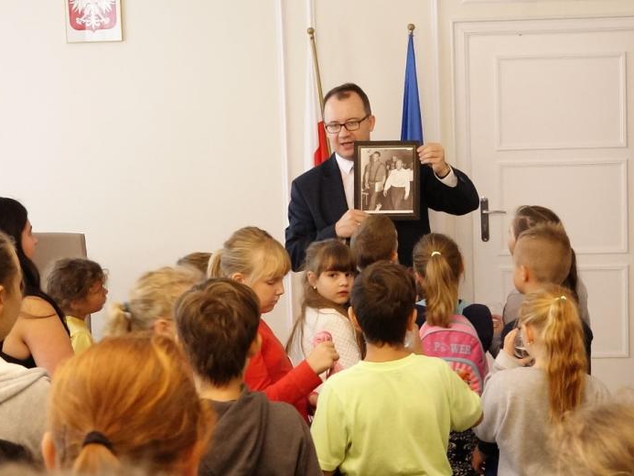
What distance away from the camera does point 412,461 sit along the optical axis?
2586 millimetres

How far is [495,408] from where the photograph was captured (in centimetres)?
271

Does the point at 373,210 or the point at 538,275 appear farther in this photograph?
the point at 373,210

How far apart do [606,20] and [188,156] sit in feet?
9.74

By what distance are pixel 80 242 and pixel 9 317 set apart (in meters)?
3.75

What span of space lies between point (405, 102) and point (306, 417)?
322 cm

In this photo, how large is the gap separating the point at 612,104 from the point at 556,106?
0.38m

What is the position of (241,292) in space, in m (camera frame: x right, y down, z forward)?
(-0.18, 0.13, 2.24)

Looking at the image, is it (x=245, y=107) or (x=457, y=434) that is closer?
(x=457, y=434)

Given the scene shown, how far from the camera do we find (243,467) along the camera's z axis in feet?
6.84

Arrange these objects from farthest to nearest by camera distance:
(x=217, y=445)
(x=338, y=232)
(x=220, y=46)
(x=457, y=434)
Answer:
(x=220, y=46)
(x=338, y=232)
(x=457, y=434)
(x=217, y=445)

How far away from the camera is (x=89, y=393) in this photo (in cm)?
130

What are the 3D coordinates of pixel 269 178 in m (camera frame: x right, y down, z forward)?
(-0.33, -0.41, 6.30)

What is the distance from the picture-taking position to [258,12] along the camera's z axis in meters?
6.24

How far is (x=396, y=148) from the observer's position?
171 inches

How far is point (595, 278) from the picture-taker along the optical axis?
247 inches

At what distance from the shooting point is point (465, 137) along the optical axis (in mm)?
6205

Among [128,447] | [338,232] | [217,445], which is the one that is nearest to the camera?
[128,447]

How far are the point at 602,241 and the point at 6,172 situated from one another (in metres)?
4.15

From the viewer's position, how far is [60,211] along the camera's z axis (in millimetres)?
6365

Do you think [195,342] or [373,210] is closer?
[195,342]

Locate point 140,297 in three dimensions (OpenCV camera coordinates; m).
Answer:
(-0.55, 0.18, 2.86)

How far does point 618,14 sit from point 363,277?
4.22 metres
